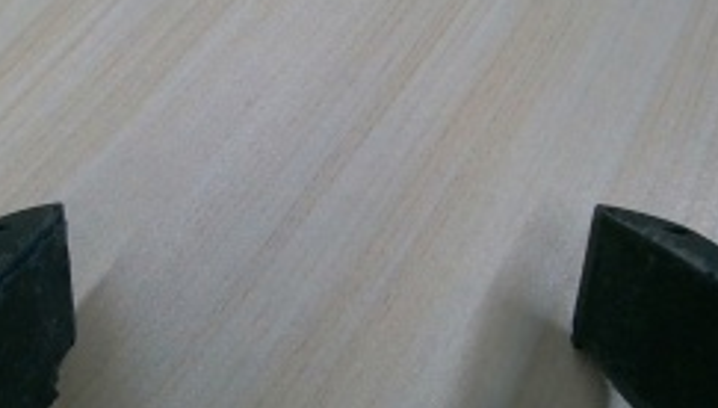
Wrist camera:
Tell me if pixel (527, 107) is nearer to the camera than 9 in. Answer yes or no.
Yes
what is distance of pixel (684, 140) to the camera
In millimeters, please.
Somewhere near 134 mm.
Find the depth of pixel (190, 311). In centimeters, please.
Maybe 10.5 cm.
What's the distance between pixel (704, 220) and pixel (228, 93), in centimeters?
9.2 cm
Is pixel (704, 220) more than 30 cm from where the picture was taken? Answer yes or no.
No
